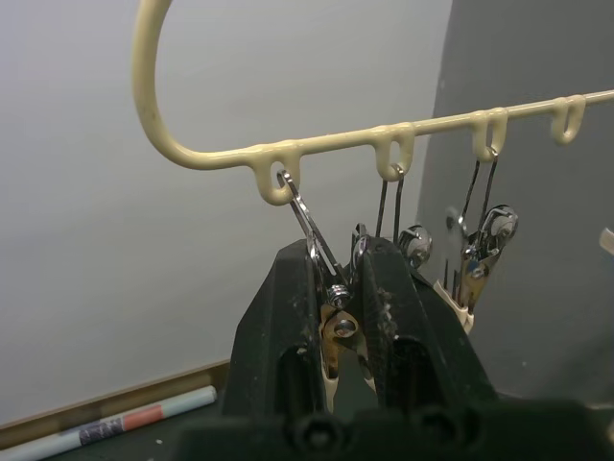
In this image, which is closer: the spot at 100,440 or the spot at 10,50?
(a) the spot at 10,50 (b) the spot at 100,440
a

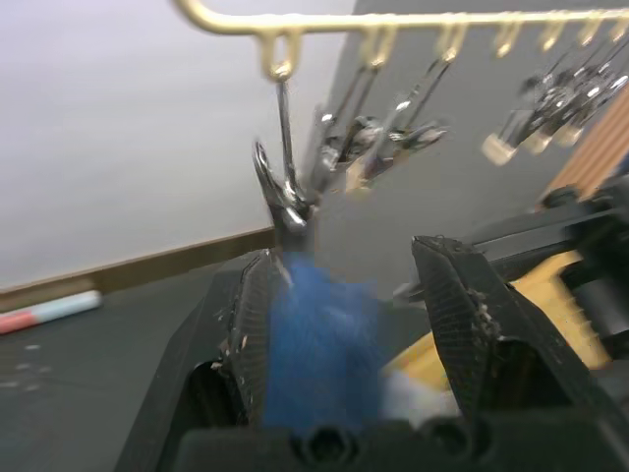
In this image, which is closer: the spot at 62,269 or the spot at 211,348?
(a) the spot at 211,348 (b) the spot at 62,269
a

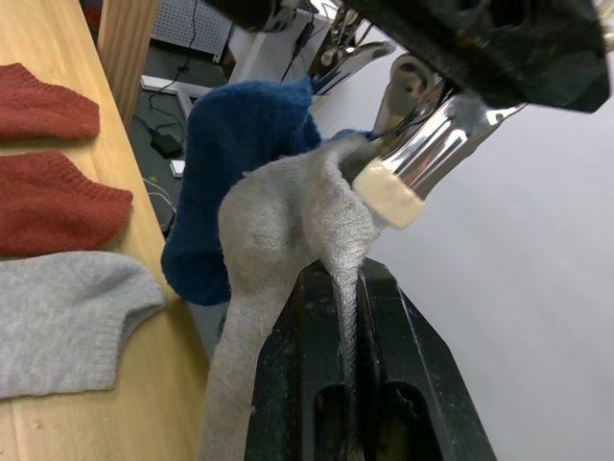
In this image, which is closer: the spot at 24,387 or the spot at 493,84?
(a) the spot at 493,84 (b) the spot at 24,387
a

